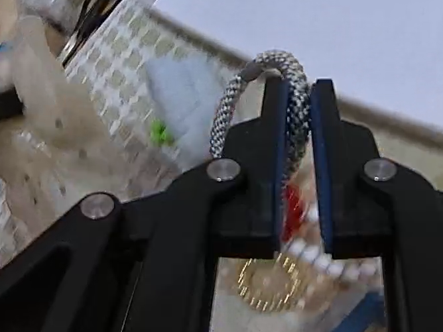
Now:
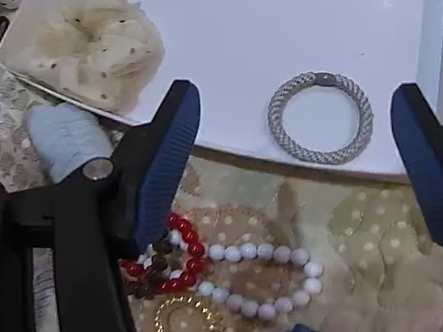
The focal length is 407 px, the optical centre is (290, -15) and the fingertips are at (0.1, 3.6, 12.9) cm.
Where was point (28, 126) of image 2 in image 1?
[150, 73]
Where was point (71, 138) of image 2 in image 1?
[193, 88]
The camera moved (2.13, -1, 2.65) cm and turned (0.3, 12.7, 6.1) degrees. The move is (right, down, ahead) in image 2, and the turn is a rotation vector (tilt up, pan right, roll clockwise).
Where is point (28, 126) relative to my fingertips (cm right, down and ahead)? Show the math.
In image 1: (150, 73)
Lens distortion: too large to triangulate
Depth ≈ 20.8 cm
Right of the camera ≈ -16.7 cm
Down from the camera ≈ 9.0 cm
From the fingertips = (right, down, depth) − fingertips = (-16.7, 9.0, 20.8) − (0.1, 3.6, 12.9) = (-16.8, 5.4, 7.9) cm
Is that point where the fingertips would close? no
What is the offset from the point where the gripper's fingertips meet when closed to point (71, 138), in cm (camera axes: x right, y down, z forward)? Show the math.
In image 1: (193, 88)
Lens distortion: too large to triangulate
Depth ≈ 20.7 cm
Right of the camera ≈ -13.2 cm
Down from the camera ≈ 9.2 cm
From the fingertips = (right, down, depth) − fingertips = (-13.2, 9.2, 20.7) − (0.1, 3.6, 12.9) = (-13.3, 5.6, 7.8) cm
Is that point where the fingertips would close? no
